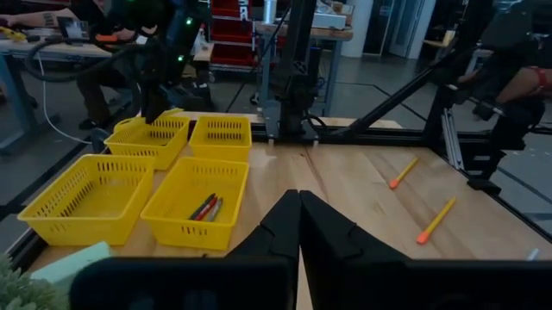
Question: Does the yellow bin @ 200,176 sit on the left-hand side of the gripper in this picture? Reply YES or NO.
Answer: YES.

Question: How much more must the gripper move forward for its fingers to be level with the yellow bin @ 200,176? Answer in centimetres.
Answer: Roughly 33.1cm.

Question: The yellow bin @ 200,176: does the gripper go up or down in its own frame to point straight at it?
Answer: Down.

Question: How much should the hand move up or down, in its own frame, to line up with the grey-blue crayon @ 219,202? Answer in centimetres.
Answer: Down by 16.2cm.

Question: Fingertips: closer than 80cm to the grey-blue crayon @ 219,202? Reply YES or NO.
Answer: YES.

